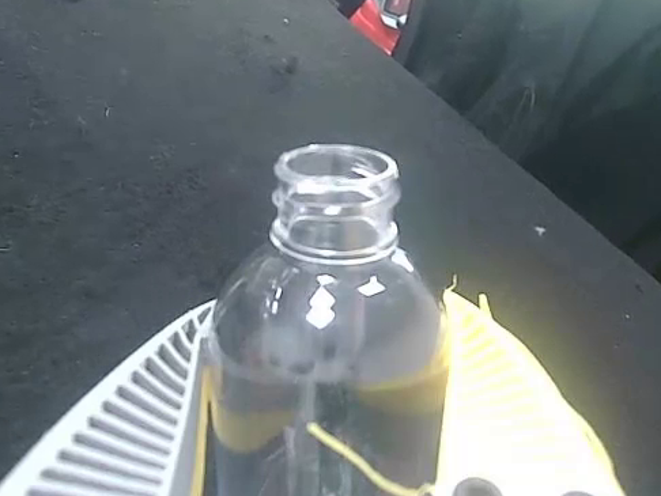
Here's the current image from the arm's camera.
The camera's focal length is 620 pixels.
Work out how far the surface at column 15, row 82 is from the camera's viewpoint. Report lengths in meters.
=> ~0.297 meters.
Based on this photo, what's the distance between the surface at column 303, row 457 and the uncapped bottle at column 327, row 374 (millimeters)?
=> ~15 millimeters.
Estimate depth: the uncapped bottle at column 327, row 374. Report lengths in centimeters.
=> ~10.1 centimeters.
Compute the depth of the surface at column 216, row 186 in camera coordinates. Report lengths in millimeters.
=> ~305 millimeters.
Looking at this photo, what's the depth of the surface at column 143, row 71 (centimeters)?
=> ~34.4 centimeters.
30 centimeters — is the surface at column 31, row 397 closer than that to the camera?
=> Yes.
